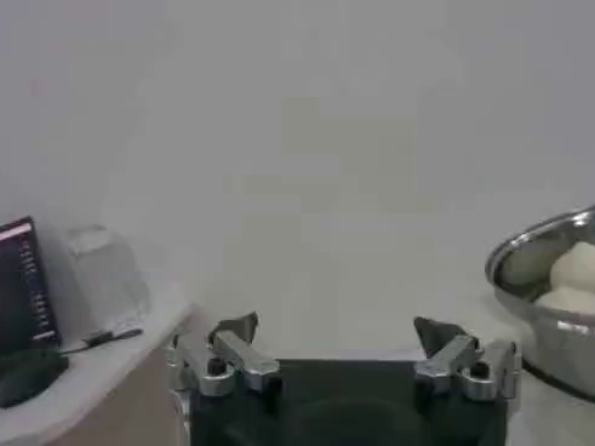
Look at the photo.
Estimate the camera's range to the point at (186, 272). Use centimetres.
79.8 cm
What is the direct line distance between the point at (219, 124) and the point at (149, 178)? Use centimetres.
17.6 cm
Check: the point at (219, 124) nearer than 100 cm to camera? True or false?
true
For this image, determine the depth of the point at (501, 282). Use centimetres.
42.0 cm
